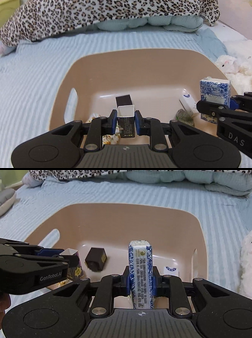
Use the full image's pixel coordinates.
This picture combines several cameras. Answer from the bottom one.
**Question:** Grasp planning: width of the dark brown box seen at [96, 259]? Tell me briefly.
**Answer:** About 4.3 cm.

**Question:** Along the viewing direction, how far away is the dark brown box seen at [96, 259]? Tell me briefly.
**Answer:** Roughly 27.7 cm from the viewpoint.

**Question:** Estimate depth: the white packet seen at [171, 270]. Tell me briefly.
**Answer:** 27.1 cm, roughly.

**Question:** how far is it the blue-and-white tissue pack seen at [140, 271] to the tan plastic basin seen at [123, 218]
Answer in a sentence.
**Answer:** I get 19.7 cm.

